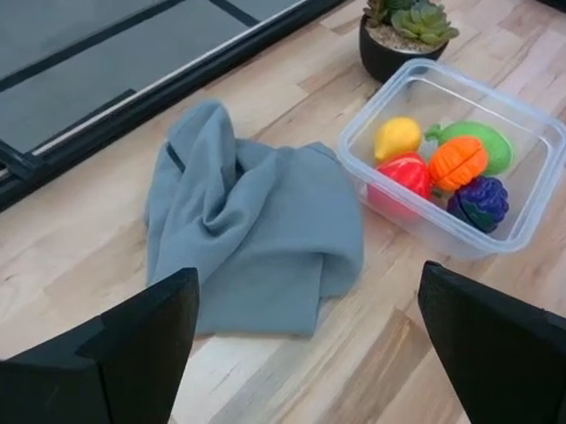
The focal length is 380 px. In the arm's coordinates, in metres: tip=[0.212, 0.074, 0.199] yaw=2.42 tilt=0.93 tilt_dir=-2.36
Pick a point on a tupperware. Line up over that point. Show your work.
Tupperware: at (541, 177)
Spot straight below the gripper: (258, 393)
Gap right in the picture ≈ 0.242 m
Gap up in the picture ≈ 0.168 m
Picture right, in the arm's axes = (cos(yaw), sin(yaw)) = (cos(2.42), sin(2.42)) = (-0.751, 0.661)
Picture up, in the arm's axes = (-sin(yaw), cos(yaw)) = (-0.661, -0.751)
Move = gap right · picture right + gap up · picture up = 0.242 · (-0.751, 0.661) + 0.168 · (-0.661, -0.751) = (-0.293, 0.034) m
New position = tip + move = (0.212, 0.074) + (-0.293, 0.034) = (-0.081, 0.108) m
Distance to move = √((-0.293)² + 0.034²) = 0.295 m
Lined up already (within 0.02 m)? 0.295 ≥ 0.02, so no
